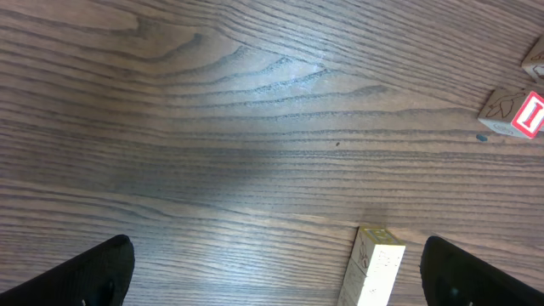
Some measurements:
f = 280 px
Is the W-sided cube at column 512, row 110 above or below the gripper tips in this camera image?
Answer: above
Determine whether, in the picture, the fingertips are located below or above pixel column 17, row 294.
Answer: above
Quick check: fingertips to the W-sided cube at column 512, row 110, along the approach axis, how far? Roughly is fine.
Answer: 6 in
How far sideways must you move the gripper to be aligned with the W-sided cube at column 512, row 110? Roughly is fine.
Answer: right 8 in
